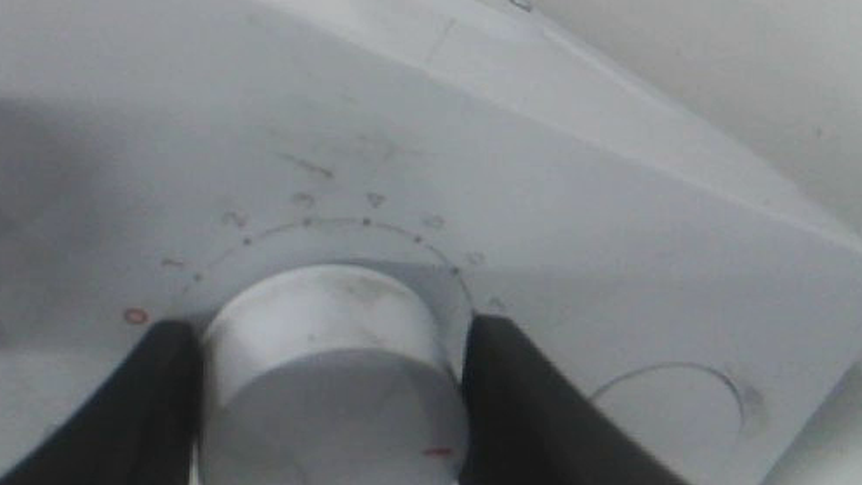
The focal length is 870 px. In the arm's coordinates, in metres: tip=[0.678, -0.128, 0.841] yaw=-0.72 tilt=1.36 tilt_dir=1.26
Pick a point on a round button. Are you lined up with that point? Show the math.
Round button: at (671, 405)
Spot straight below the gripper: (323, 387)
Offset right in the image: about 0.009 m
Offset up in the image: about 0.008 m, ignoring height (the point only appears below the landing spot because of the viewpoint)
Image right, in the arm's axes = (cos(yaw), sin(yaw)) = (cos(-0.72), sin(-0.72)) = (0.752, -0.659)
Image up, in the arm's axes = (-sin(yaw), cos(yaw)) = (0.659, 0.752)
Move = offset right * image right + offset up * image up = 0.009 * (0.752, -0.659) + 0.008 * (0.659, 0.752) = (0.012, 0.000) m
Goal = tip + move = (0.678, -0.128) + (0.012, 0.000) = (0.690, -0.128) m
Distance to move = sqrt(0.012^2 + 0.000^2) = 0.012 m
Lined up (within 0.02 m)? 0.012 < 0.02, so yes
